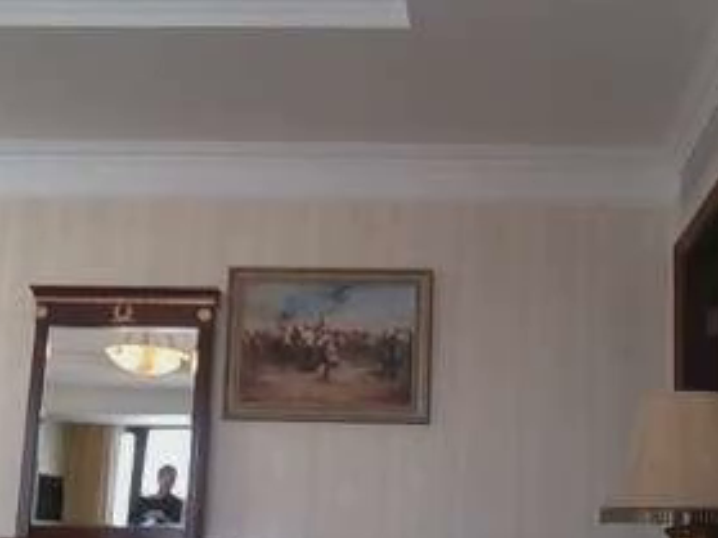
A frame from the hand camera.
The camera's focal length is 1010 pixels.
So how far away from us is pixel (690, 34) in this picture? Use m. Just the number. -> 3.155
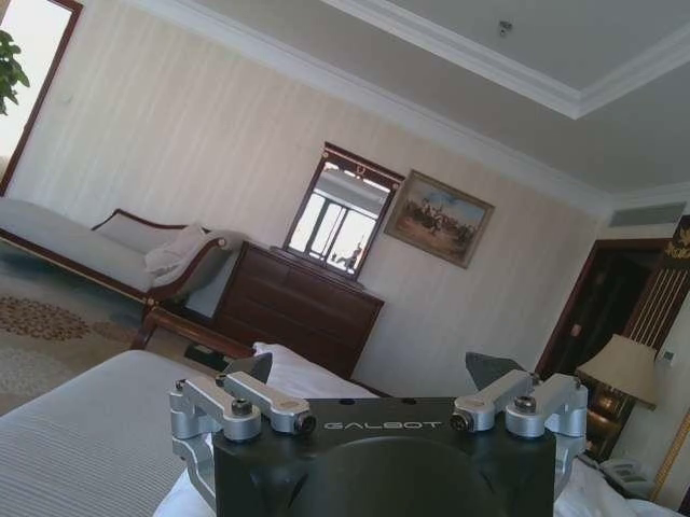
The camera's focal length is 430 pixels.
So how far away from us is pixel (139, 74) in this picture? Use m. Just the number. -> 3.577
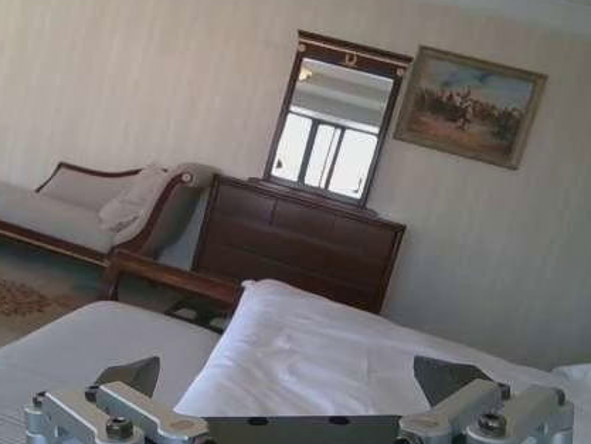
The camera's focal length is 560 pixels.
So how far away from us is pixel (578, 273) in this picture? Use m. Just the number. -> 3.678
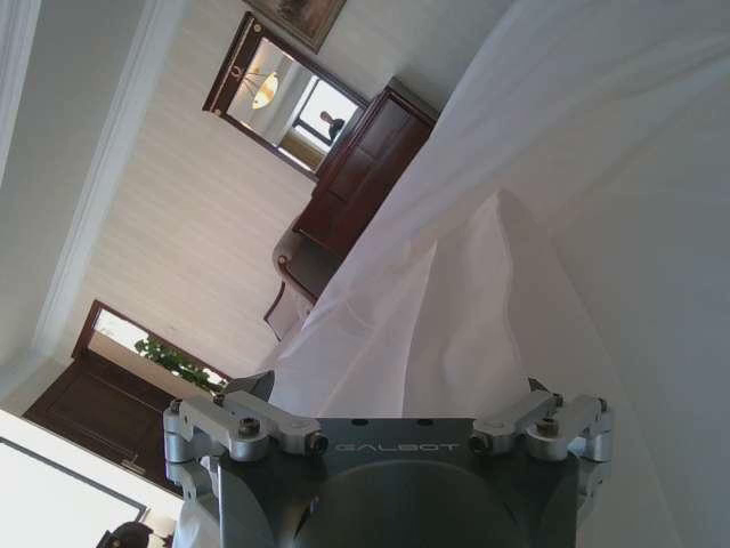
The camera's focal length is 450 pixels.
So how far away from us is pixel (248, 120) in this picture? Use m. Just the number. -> 3.268
